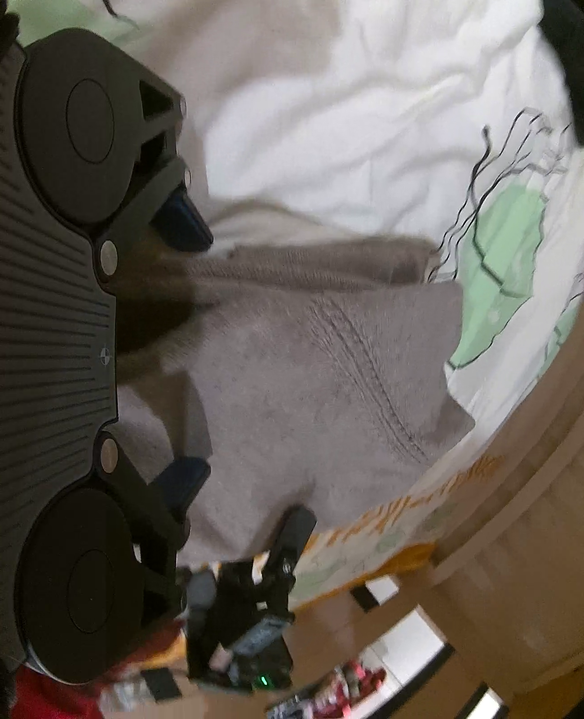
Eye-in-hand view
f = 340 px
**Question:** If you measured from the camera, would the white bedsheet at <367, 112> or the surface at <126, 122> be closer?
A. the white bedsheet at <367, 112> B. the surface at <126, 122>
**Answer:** B

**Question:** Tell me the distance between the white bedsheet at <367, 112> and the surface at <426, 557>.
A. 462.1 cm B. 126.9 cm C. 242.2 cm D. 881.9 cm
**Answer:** B

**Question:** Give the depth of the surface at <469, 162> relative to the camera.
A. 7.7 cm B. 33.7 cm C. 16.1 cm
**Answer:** C

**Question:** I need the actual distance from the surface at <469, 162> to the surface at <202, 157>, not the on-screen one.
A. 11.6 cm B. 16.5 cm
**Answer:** B

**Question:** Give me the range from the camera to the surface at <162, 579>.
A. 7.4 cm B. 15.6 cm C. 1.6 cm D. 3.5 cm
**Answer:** A

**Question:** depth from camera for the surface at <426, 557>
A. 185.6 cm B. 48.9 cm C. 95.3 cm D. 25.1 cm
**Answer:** C

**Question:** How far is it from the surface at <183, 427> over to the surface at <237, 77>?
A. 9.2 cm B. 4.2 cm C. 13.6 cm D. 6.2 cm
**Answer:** C

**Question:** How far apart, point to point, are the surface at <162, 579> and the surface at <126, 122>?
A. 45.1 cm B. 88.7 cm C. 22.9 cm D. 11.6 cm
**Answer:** D

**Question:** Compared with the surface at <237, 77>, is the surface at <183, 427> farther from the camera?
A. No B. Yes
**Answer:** B

